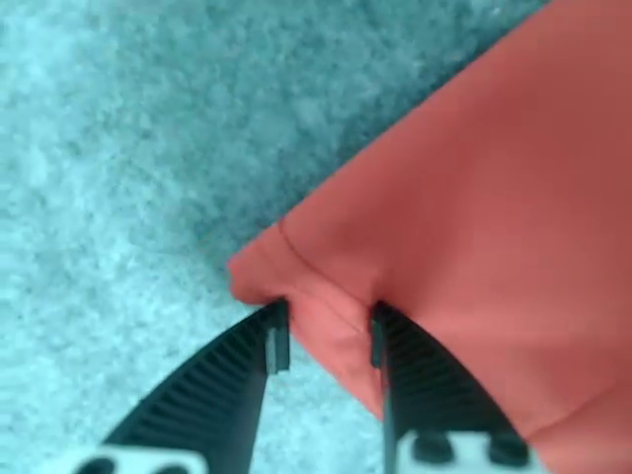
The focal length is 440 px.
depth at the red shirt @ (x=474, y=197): 4.2 inches.
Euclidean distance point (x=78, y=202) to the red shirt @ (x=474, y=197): 3.8 inches.
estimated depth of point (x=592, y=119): 3.9 inches.
